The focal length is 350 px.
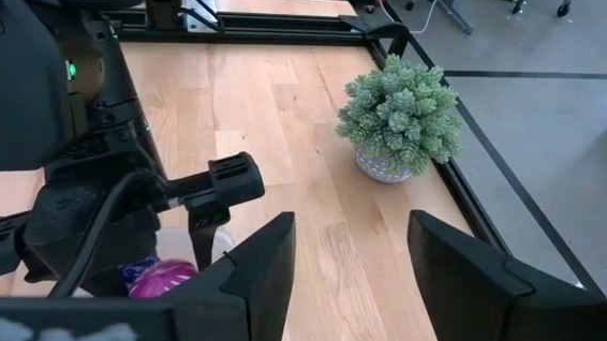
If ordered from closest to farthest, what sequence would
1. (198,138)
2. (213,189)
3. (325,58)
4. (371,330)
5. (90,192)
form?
(90,192)
(213,189)
(371,330)
(198,138)
(325,58)

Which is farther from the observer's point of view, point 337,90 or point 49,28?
point 337,90

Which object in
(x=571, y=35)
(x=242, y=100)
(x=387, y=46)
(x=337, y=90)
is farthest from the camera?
(x=571, y=35)

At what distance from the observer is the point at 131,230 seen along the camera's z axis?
0.178m

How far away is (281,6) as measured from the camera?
27.21 inches

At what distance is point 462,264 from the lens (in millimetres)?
71

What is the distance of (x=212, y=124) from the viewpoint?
0.475m

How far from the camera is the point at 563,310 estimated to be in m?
0.046

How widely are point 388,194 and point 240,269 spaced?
0.397 meters

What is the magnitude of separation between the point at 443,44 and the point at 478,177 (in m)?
1.255

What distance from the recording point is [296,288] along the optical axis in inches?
13.84

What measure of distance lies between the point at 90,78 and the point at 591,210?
7.007 ft

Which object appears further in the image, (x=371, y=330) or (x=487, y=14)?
(x=487, y=14)

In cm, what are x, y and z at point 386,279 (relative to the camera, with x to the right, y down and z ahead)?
(9.0, 11.7, 37.1)

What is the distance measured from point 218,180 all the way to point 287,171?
209 mm

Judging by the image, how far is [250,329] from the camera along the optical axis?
2.45 inches

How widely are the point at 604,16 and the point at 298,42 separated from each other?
4.315m

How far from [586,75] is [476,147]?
5.037 ft

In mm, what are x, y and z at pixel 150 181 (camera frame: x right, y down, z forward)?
(-82, 6, 190)

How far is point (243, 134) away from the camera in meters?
0.474

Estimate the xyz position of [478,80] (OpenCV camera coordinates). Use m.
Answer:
(1.154, -0.590, 2.221)

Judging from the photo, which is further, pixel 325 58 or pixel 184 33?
pixel 325 58

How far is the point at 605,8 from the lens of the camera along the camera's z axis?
11.544 ft
